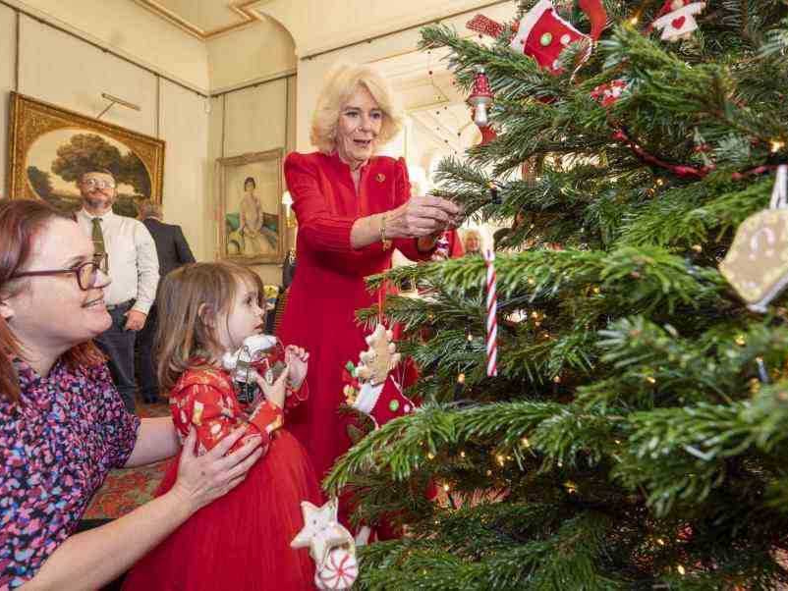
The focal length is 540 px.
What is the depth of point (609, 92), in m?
0.72
